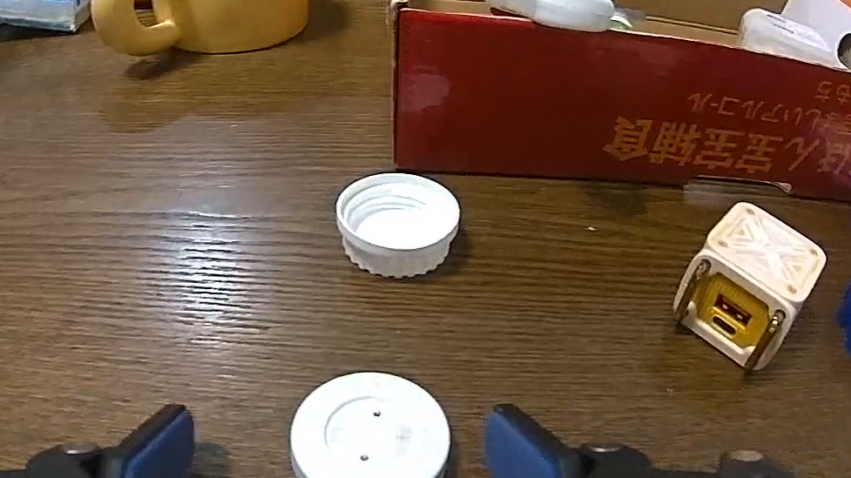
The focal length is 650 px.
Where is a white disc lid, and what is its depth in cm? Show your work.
Position in the image: (369, 439)
Edges: (291, 446), (449, 446)
Apparent span = 449 − 291 = 158 px
Physical span ≈ 4.0 cm
Distance = focal length × physical span / apparent span = 650 × 4.0 / 158 = 16.5 cm
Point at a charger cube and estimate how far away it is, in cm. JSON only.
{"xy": [742, 290], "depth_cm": 17.4}
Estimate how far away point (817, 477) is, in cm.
14.9
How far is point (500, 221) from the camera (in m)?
0.240
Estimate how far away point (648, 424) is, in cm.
17.0
